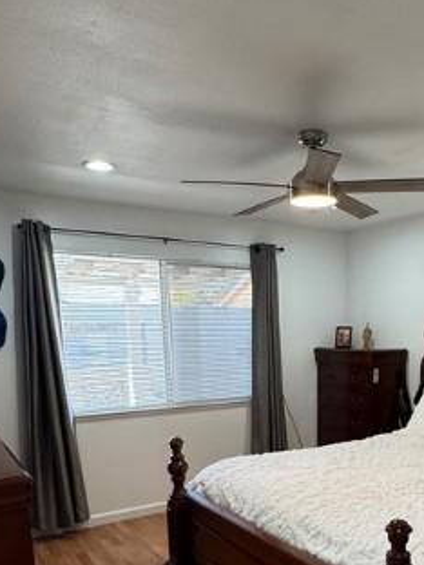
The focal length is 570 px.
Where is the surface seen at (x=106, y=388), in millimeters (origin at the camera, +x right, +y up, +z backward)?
(-780, -847, -4446)

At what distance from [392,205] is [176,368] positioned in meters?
2.10

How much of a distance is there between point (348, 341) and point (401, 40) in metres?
3.49

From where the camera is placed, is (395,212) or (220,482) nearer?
(220,482)

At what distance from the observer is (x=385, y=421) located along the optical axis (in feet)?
14.5

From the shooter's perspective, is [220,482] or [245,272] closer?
[220,482]

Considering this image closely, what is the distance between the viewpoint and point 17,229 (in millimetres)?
4239

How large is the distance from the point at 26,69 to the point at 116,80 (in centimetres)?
30

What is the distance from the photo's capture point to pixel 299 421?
5087 mm

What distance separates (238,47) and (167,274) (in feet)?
9.03

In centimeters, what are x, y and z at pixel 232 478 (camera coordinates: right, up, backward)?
(10, -102, -281)

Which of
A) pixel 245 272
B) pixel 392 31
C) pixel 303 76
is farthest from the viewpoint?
pixel 245 272

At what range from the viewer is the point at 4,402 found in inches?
162

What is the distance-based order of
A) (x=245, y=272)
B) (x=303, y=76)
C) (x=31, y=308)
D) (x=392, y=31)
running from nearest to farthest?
(x=392, y=31) < (x=303, y=76) < (x=31, y=308) < (x=245, y=272)

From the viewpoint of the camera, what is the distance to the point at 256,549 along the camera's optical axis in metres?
2.32

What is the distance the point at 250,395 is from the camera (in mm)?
4876

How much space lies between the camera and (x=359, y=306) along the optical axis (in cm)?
528

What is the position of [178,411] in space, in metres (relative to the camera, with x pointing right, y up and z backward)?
(-0.27, -1.08, -4.63)

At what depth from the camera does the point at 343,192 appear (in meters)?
2.84

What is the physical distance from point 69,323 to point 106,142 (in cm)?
166

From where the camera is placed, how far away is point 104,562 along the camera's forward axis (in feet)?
11.4

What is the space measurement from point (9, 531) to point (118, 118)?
1797 mm

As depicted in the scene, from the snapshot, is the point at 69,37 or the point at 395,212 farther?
the point at 395,212
